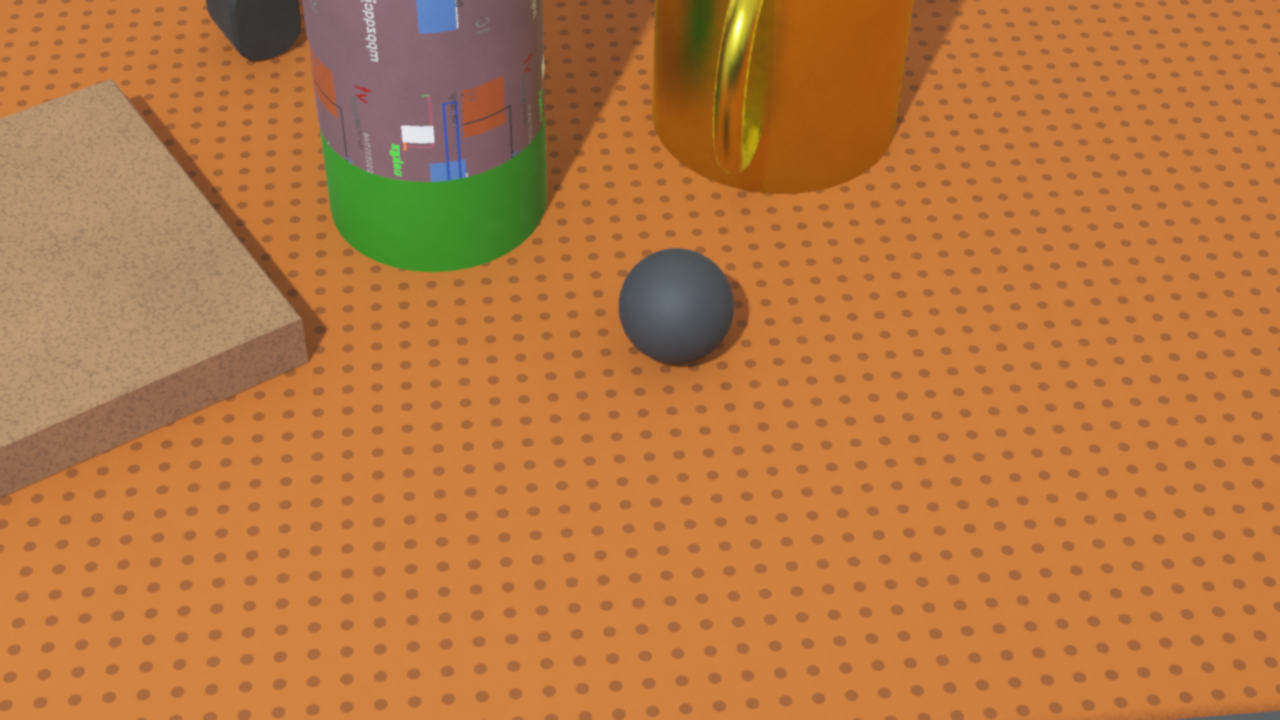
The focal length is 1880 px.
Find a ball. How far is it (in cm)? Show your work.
Location: (676, 306)
Edges: (618, 306), (733, 306)
Size in pixels = 733 - 618 = 115 px
Real size ~ 3.6 cm
Depth = focal length * real size / size in pixels = 1880 * 3.6 / 115 = 58.9 cm
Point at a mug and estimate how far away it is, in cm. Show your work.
Location: (793, 90)
Edges: (652, 97), (899, 97)
Size in pixels = 899 - 652 = 247 px
Real size ~ 8.8 cm
Depth = focal length * real size / size in pixels = 1880 * 8.8 / 247 = 67.0 cm
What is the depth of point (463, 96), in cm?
58.7
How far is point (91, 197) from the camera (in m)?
0.628
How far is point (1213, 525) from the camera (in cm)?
56.6
